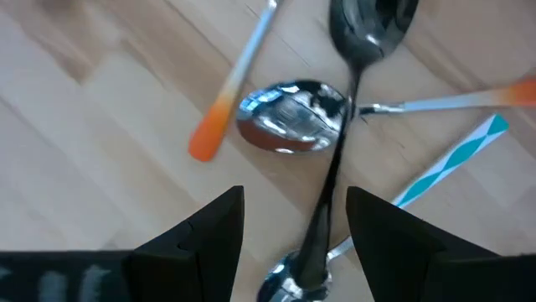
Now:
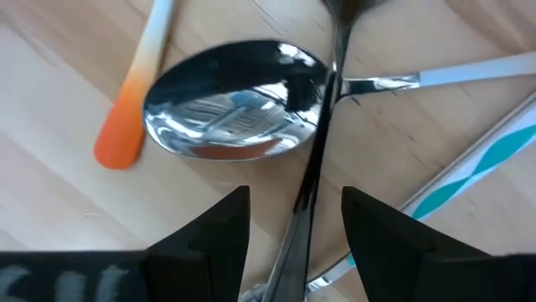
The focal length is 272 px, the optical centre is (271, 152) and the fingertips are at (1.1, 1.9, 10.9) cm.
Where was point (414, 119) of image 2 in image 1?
[402, 133]
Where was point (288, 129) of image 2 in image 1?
[323, 133]
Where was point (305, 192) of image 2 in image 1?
[327, 186]
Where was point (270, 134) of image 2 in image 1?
[313, 135]
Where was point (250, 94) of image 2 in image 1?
[304, 109]
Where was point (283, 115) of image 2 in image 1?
[320, 124]
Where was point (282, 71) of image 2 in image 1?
[318, 99]
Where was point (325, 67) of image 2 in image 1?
[344, 98]
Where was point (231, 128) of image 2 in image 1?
[296, 130]
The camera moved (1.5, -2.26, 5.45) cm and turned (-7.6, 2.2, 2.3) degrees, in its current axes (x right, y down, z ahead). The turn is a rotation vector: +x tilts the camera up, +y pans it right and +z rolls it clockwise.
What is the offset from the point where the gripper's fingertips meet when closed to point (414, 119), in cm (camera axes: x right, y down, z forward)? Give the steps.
In image 1: (402, 133)
Lens distortion: small
Corrected for the turn = (402, 133) rotated by (7.6, -2.2, -2.3) degrees = (390, 92)
Disparity in y = 92 - 119 = -27 px
Pixels from centre = 92 - 152 = -60 px
Depth = (focal length * move down - pixels from centre * move ahead) / disparity = (272 * (-2.26) - (-60) * 5.45) / (-27) = (-614.72 - (-327)) / (-27) = -287.72 / (-27) = 10.7 cm
Right of the camera = (x - centre x) * depth / focal length = (414 - 271) * 10.7 / 272 = 5.6 cm
Down from the camera = (y - centre y) * depth / focal length = (119 - 152) * 10.7 / 272 = -1.3 cm
Offset = (right, down, depth) - fingertips = (5.6, -1.3, 10.7) - (1.1, 1.9, 10.9) = (4.5, -3.2, -0.2) cm
Is that point where the fingertips would close? no
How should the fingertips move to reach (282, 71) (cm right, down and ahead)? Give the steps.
In image 1: (318, 99)
Lens distortion: small
Corrected for the turn = (318, 99) rotated by (7.6, -2.2, -2.3) degrees = (306, 59)
Disparity in x = 306 - 282 = 24 px
Pixels from centre = 306 - 271 = 35 px
Depth = (focal length * move right - pixels from centre * move ahead) / disparity = (272 * 1.5 - 35 * 5.45) / 24 = (408 - 190.75) / 24 = 217.25 / 24 = 9.1 cm
Right of the camera = (x - centre x) * depth / focal length = (282 - 271) * 9.1 / 272 = 0.4 cm
Down from the camera = (y - centre y) * depth / focal length = (71 - 152) * 9.1 / 272 = -2.7 cm
Offset = (right, down, depth) - fingertips = (0.4, -2.7, 9.1) - (1.1, 1.9, 10.9) = (-0.7, -4.6, -1.8) cm
Is that point where the fingertips would close? no
